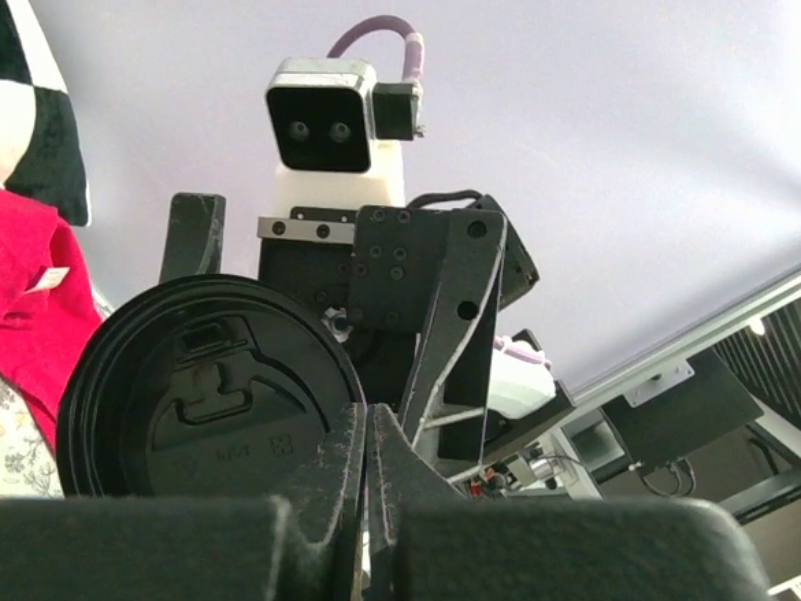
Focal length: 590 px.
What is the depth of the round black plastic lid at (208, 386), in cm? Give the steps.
Actual size: about 8.2 cm
Edges: (67, 386), (359, 386)
Apparent size = 359 - 67 = 292 px
Depth = focal length * actual size / apparent size = 590 * 8.2 / 292 = 16.6 cm
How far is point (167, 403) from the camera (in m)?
0.17
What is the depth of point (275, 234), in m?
0.26
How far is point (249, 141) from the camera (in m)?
0.77
